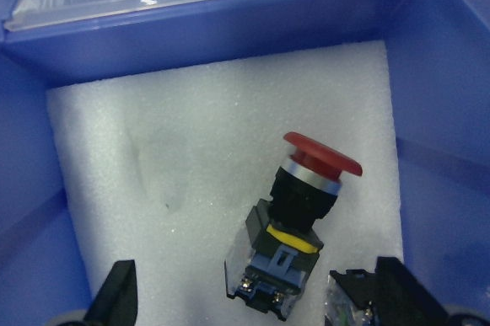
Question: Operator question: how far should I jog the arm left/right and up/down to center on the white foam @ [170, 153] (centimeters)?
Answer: 3.9 centimeters to the left, 3.9 centimeters up

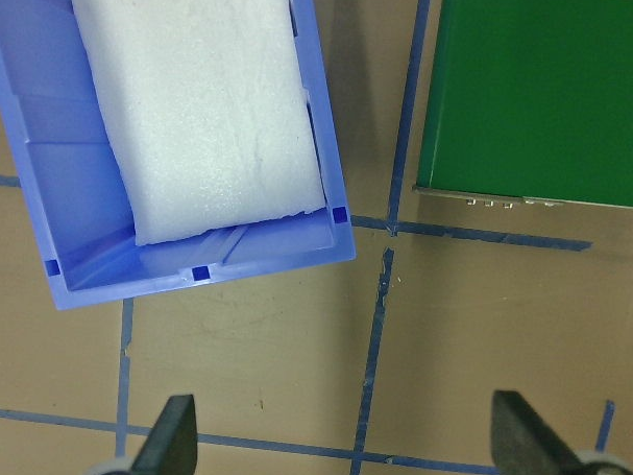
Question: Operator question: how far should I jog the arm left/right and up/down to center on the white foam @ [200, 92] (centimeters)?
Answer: 9.8 centimeters to the left, 14.3 centimeters up

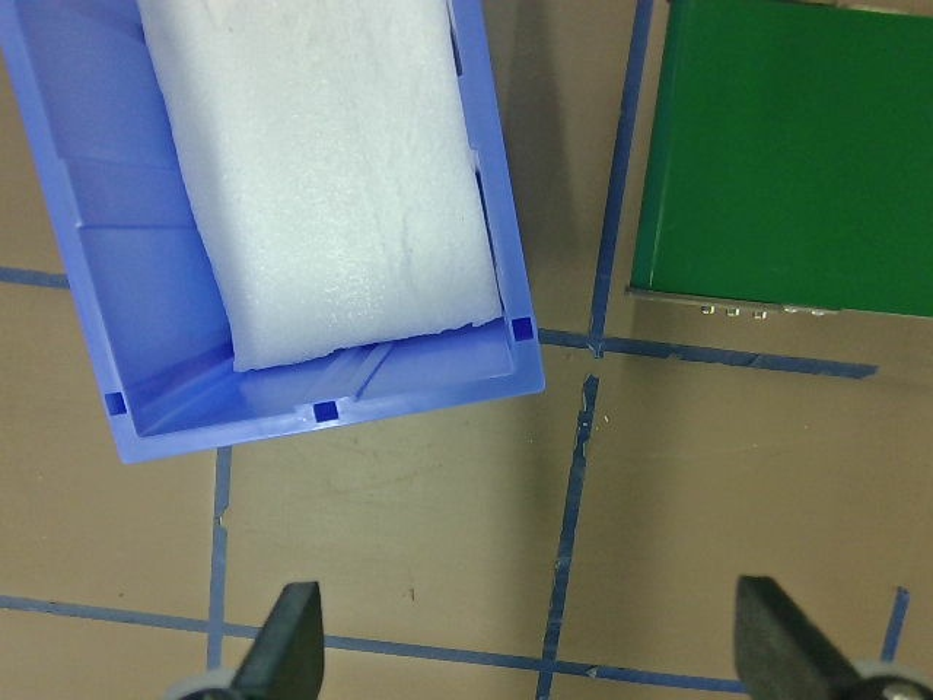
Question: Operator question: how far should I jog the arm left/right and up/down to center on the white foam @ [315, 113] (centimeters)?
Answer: 10.3 centimeters to the left, 16.8 centimeters up

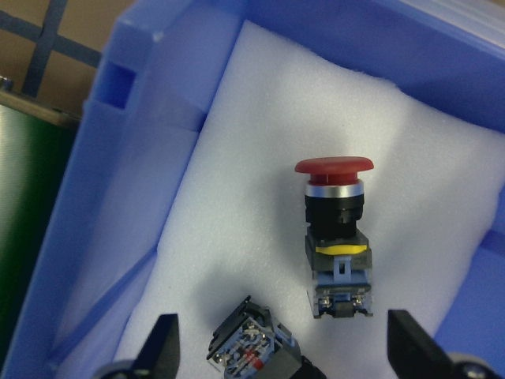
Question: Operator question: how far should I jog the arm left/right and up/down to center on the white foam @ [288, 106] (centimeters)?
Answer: 0.7 centimeters to the right, 9.8 centimeters up

